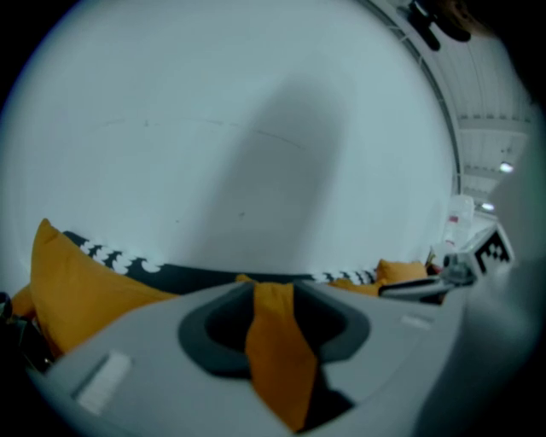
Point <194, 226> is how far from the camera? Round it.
Approx. 0.22 metres.
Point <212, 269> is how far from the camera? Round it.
Approx. 0.25 metres.
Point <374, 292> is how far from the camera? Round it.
Approx. 0.23 metres.
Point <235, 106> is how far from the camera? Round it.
Approx. 0.19 metres.
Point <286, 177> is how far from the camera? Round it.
Approx. 0.25 metres.
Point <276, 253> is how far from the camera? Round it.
Approx. 0.28 metres.
